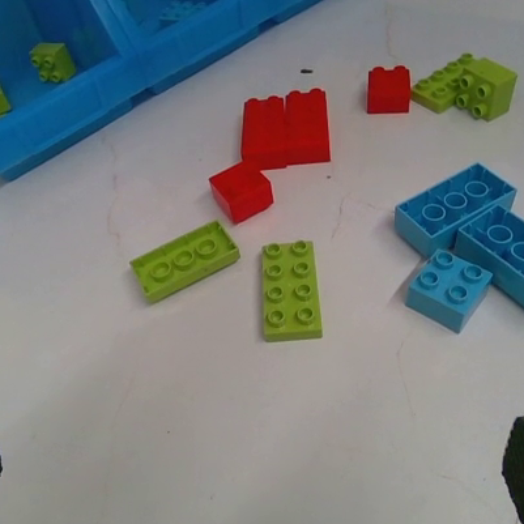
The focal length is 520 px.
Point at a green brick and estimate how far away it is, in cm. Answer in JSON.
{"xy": [192, 256], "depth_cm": 31.9}
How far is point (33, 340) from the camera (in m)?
0.32
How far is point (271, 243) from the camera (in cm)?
31.5
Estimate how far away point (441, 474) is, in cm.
22.8
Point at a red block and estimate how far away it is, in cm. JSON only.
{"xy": [390, 86], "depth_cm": 38.9}
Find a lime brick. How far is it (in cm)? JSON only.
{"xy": [486, 84], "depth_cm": 35.6}
